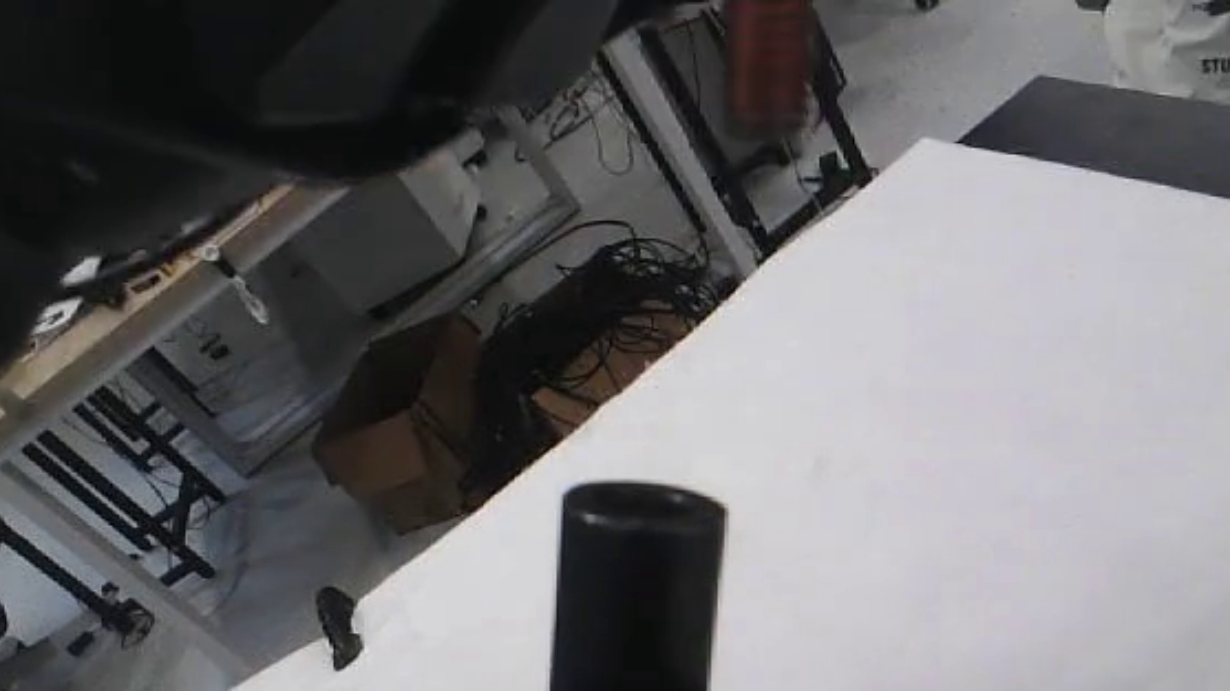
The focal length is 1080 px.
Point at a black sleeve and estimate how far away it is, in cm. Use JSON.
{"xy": [637, 597], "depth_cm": 10.8}
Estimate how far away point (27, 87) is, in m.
0.13
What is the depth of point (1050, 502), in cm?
47.2
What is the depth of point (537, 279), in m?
2.79
